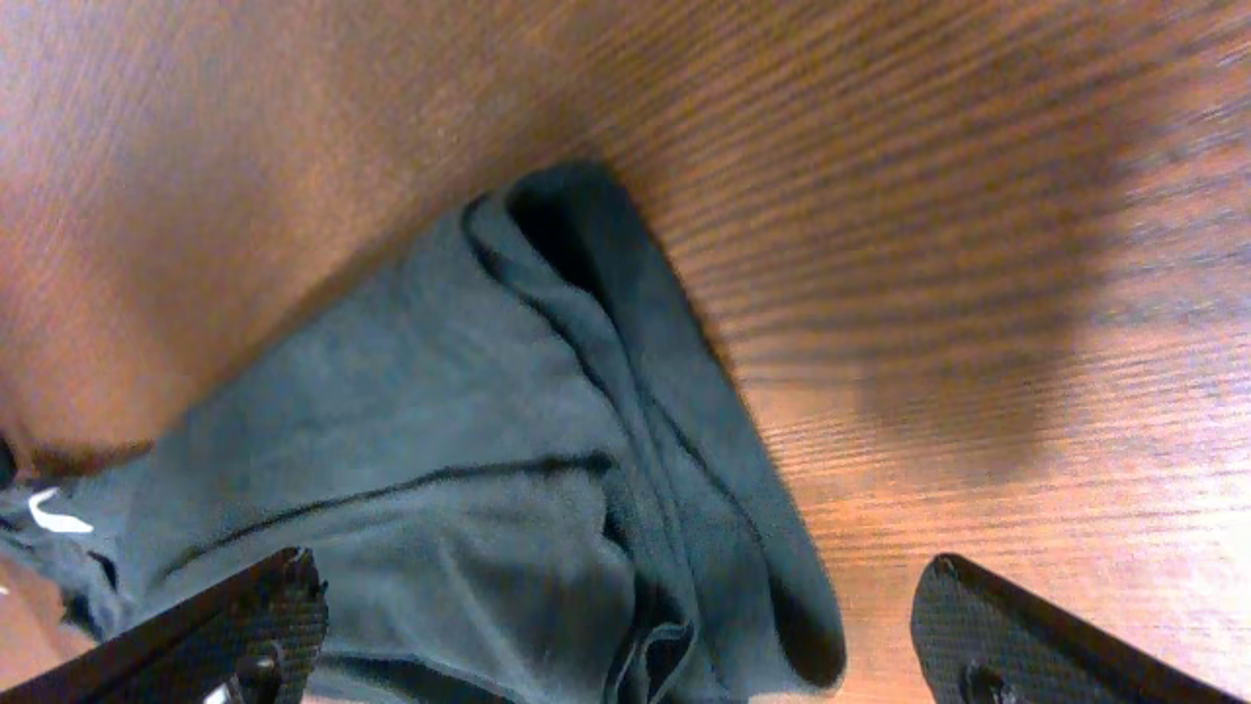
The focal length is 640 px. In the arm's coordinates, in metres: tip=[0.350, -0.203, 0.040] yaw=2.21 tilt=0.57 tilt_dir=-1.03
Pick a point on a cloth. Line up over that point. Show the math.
Cloth: at (483, 439)
Going straight down, the gripper lands at: (753, 436)
Gap right in the image ~ -0.081 m
Gap up in the image ~ -0.025 m
Image right, in the arm's axes = (cos(yaw), sin(yaw)) = (cos(2.21), sin(2.21)) = (-0.597, 0.803)
Image up, in the arm's axes = (-sin(yaw), cos(yaw)) = (-0.803, -0.597)
Move = gap right * image right + gap up * image up = -0.081 * (-0.597, 0.803) + (-0.025) * (-0.803, -0.597) = (0.068, -0.050) m
Target = tip + move = (0.350, -0.203) + (0.068, -0.050) = (0.418, -0.253) m
Distance to move = sqrt(0.068**2 + (-0.050)**2) = 0.084 m
Lined up already (within 0.02 m)? 0.084 >= 0.02, so no
